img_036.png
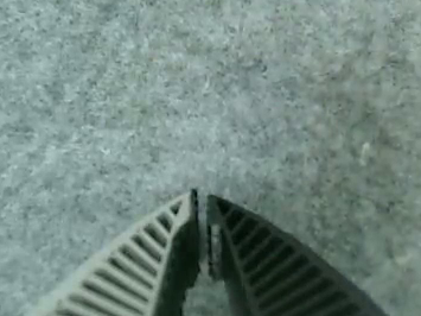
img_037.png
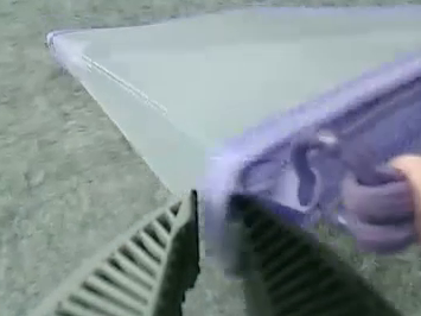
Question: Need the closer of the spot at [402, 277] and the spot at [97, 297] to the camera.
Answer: The spot at [97, 297].

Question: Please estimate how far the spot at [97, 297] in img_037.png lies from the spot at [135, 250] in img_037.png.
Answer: 15 mm.

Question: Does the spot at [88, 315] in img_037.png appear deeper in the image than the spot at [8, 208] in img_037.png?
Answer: No.

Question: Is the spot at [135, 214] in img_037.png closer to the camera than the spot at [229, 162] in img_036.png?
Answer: No.

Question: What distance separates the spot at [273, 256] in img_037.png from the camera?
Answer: 108 mm.

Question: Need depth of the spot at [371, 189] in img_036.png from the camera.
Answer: 162 mm.

